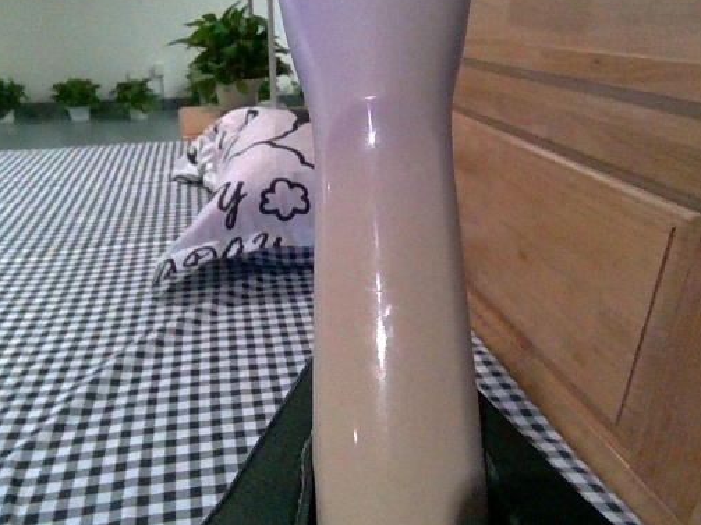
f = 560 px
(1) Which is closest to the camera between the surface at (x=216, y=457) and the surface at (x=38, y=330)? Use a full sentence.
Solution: Between the surface at (x=216, y=457) and the surface at (x=38, y=330), the one that comes first in depth is the surface at (x=216, y=457).
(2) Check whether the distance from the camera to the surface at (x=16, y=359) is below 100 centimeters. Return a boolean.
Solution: true
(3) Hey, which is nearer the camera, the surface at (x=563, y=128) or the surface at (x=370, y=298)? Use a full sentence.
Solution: Comparing the surface at (x=563, y=128) with the surface at (x=370, y=298), the nearer to the camera is the surface at (x=370, y=298).
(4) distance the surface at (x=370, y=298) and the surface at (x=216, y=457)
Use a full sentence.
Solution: The direct distance between the surface at (x=370, y=298) and the surface at (x=216, y=457) works out to 47.4 centimeters.
